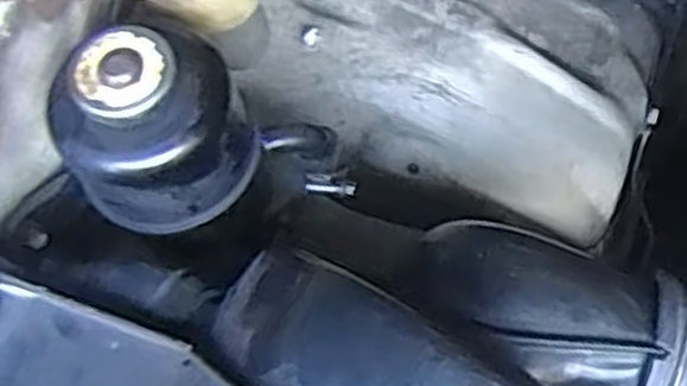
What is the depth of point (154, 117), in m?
0.338
